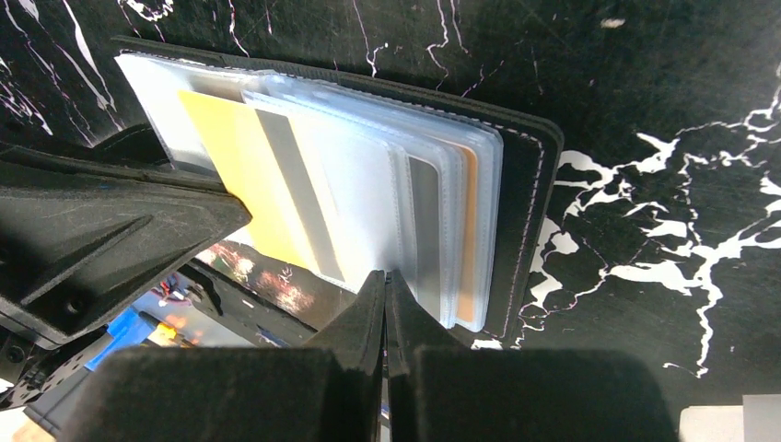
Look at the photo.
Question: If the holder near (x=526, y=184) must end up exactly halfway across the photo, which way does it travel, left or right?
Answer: left

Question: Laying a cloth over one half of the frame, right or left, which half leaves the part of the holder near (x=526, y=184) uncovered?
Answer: left

